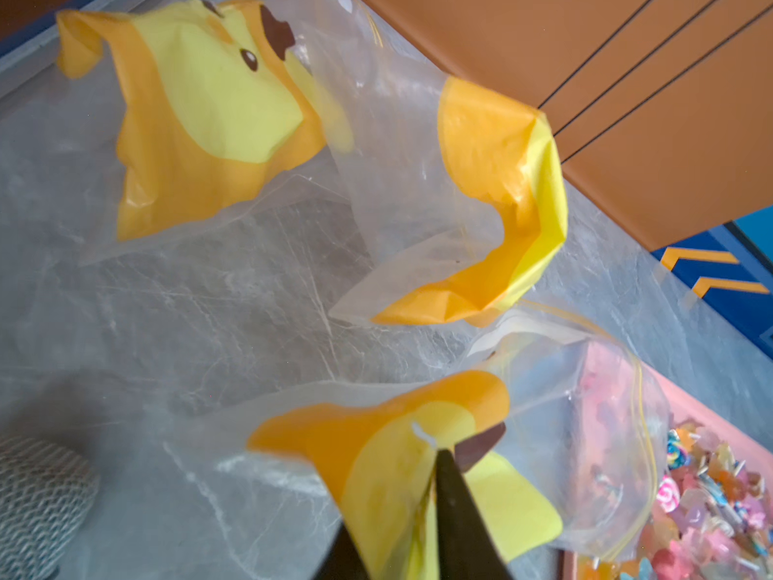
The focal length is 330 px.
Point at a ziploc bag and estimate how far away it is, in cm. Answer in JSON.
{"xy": [239, 74], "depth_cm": 11.8}
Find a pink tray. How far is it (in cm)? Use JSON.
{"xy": [688, 407], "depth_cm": 36.8}
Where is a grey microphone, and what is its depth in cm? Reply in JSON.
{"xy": [25, 483], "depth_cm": 10.2}
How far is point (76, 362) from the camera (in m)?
0.144
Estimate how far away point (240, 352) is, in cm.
17.5
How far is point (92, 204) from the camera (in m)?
0.163
